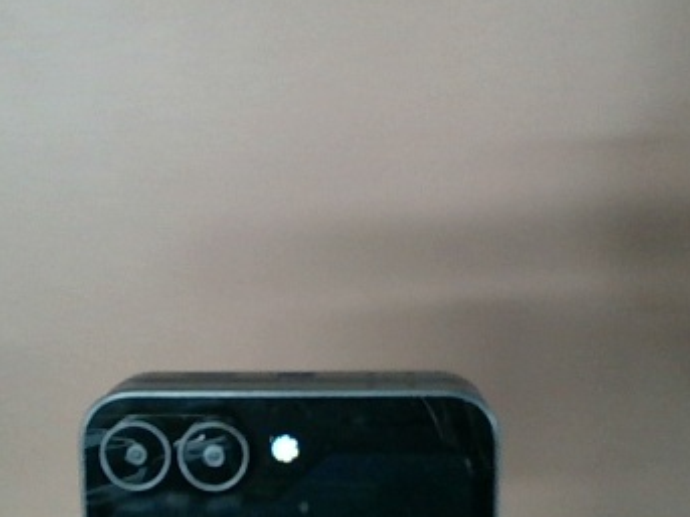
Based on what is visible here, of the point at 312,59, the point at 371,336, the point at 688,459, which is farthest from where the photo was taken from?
the point at 688,459

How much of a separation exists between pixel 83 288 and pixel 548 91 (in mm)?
224

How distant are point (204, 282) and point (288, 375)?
20.7cm

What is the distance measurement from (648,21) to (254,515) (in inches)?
11.67

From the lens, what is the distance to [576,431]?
377 mm

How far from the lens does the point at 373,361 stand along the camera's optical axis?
1.190ft

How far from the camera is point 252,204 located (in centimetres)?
34.5

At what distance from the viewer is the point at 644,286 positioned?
1.201 ft

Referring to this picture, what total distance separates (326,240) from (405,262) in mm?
37

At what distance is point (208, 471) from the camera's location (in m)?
0.138

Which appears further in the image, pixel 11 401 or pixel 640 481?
pixel 640 481

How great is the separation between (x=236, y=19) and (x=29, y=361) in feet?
0.580

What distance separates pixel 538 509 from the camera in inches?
15.09

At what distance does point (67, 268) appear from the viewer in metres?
0.344

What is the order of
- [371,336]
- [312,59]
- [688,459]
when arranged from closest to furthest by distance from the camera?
1. [312,59]
2. [371,336]
3. [688,459]

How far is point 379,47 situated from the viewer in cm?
33.8

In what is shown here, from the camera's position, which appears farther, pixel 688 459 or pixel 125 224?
pixel 688 459

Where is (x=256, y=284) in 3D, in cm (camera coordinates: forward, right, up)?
(35.2, -4.0, -1.2)

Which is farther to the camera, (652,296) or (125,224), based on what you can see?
(652,296)

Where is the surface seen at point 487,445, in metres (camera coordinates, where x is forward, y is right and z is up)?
(0.136, 0.025, -0.033)

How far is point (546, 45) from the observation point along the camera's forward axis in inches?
13.50

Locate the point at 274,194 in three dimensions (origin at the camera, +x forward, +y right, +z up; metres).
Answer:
(0.345, -0.031, 0.028)

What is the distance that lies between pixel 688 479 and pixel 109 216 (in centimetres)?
30.9
